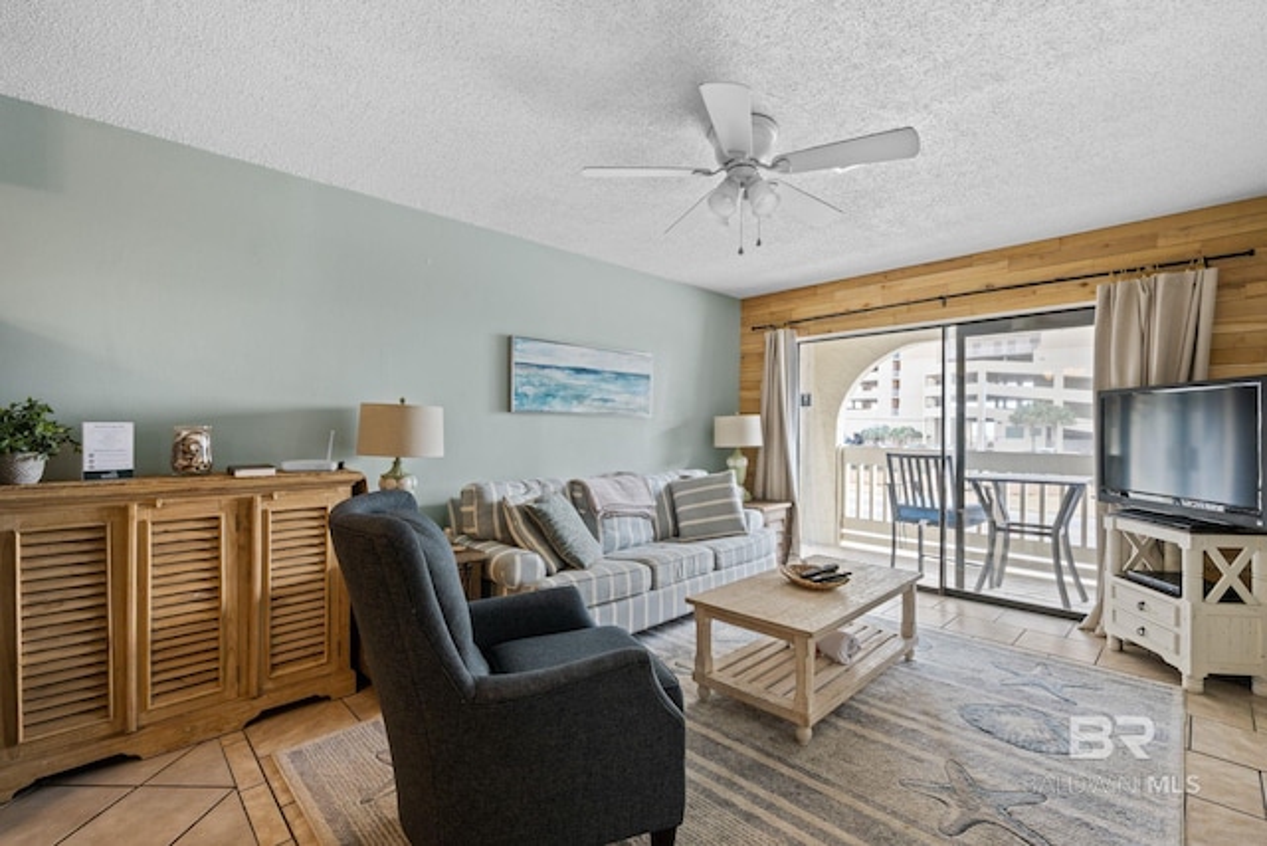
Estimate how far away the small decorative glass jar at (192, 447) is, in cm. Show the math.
Opposite edges: (192, 425), (192, 475)
True span ≈ 21.0 cm
Apparent span = 475 − 425 = 50 px
Focal length ≈ 570 px
Depth = focal length × true span / apparent span = 570 × 21.0 / 50 = 239.4 cm
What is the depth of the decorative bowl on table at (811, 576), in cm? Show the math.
Opposite edges: (779, 571), (851, 575)
True span ≈ 34.5 cm
Apparent span = √((851 − 779)² + (575 − 571)²) = 72 px
Depth = focal length × true span / apparent span = 570 × 34.5 / 72 = 273.1 cm
